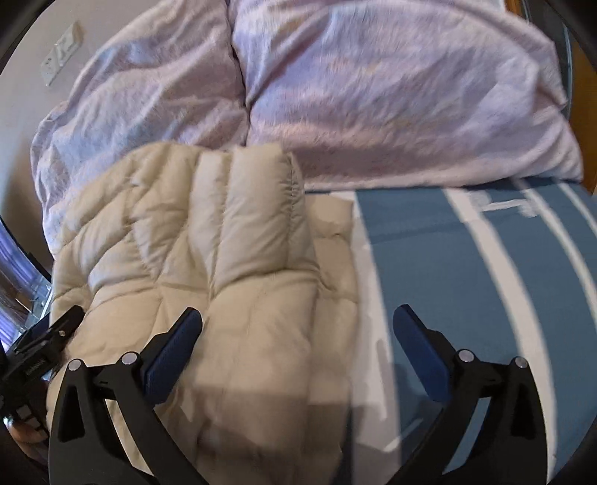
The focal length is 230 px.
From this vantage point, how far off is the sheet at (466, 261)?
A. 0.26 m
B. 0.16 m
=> B.
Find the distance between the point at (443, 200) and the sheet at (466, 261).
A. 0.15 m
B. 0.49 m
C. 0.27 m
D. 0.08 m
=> D.
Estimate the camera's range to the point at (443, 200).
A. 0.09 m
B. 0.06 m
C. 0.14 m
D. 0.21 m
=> D.
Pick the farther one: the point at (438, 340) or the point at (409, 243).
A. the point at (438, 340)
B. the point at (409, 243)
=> B.
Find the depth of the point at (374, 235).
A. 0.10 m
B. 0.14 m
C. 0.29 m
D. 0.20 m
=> D.
